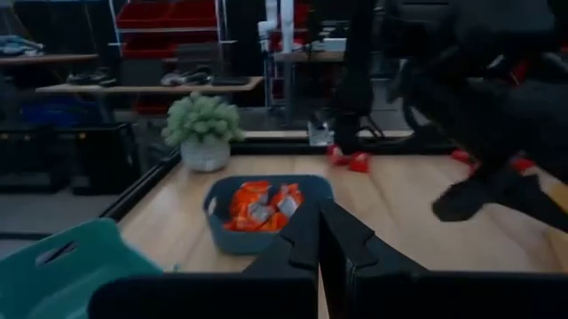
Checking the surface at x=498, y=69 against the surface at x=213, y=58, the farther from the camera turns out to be the surface at x=213, y=58.
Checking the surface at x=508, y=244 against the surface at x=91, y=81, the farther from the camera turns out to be the surface at x=91, y=81.
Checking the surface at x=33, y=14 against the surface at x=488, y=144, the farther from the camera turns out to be the surface at x=33, y=14.
